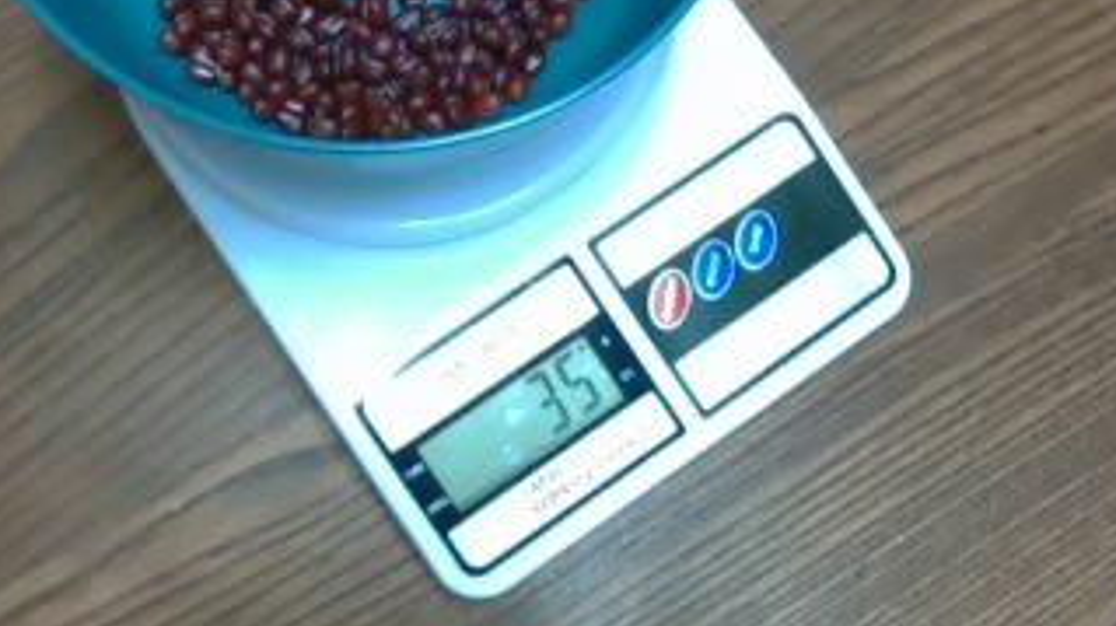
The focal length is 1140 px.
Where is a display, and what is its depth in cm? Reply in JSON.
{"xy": [558, 400], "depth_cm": 29.3}
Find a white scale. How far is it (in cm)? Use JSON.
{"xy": [551, 295], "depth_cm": 29.4}
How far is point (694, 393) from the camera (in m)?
0.298
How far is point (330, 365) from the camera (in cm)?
28.7
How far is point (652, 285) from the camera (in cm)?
29.8
